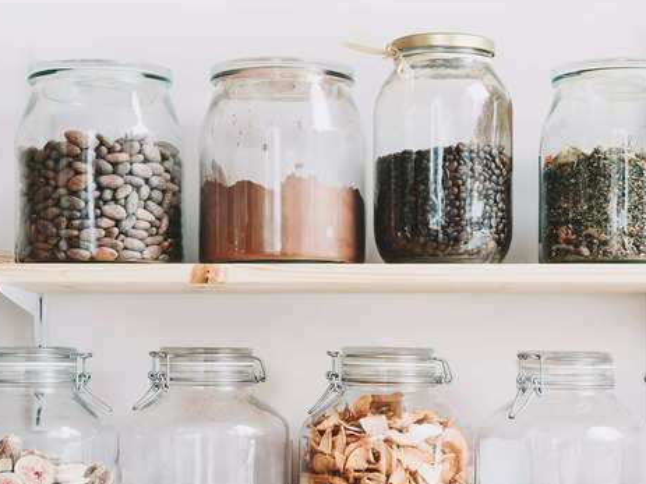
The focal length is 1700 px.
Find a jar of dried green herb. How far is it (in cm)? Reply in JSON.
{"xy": [621, 165], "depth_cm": 129.2}
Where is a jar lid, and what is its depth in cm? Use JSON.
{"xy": [99, 67], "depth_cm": 133.0}
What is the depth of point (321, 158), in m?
1.32
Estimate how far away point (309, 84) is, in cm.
133.6
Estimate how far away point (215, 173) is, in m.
1.32
